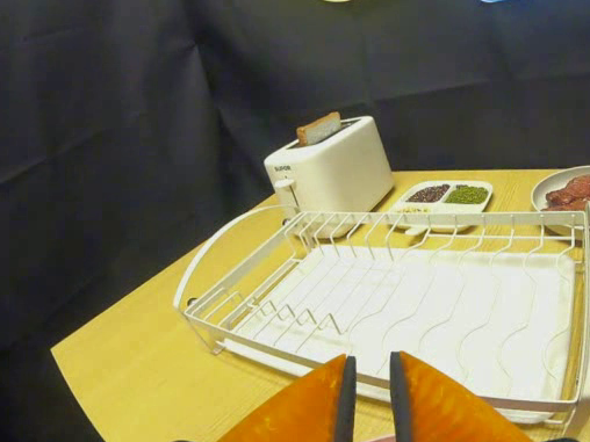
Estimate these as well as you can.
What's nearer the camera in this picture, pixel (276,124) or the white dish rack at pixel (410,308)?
The white dish rack at pixel (410,308).
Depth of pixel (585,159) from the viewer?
About 0.517 metres.
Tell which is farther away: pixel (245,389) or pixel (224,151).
Pixel (224,151).
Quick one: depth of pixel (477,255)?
About 0.404 metres.
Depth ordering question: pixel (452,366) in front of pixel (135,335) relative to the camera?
Yes.
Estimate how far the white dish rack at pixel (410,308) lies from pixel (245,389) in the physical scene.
About 0.194 metres.
